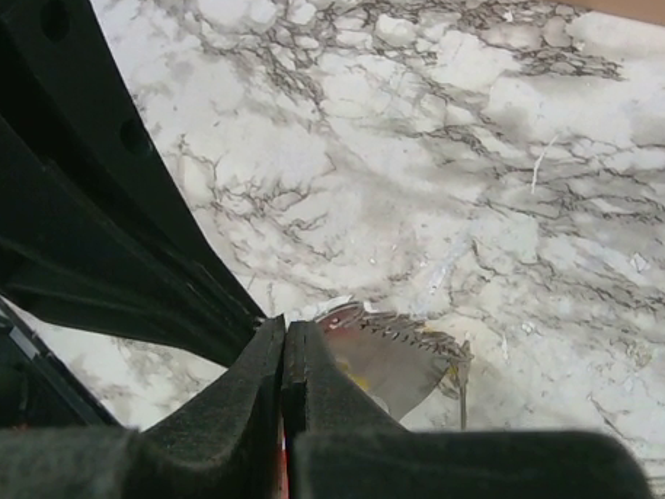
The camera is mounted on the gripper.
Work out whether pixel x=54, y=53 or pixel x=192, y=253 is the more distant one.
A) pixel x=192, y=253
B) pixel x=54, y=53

A

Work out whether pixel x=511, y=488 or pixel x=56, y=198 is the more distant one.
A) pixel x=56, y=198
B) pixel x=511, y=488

A

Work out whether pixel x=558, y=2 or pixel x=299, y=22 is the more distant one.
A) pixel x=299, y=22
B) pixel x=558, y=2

A

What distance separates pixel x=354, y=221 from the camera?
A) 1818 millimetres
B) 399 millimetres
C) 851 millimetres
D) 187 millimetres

B

